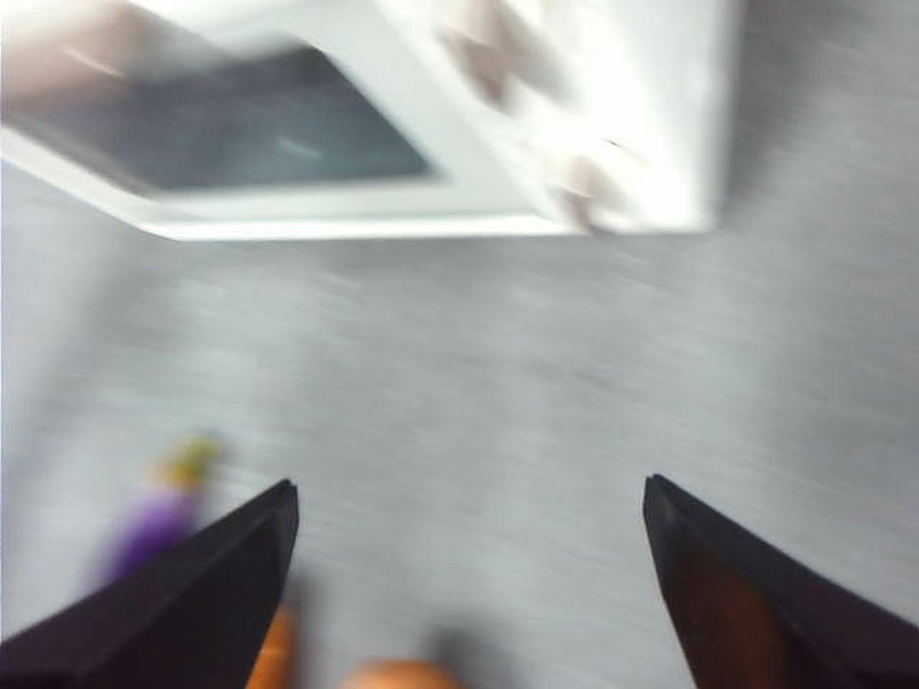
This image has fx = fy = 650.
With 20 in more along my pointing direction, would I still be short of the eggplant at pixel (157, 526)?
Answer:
no
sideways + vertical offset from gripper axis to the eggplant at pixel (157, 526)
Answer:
It's 19.3 cm to the left and 17.8 cm down.
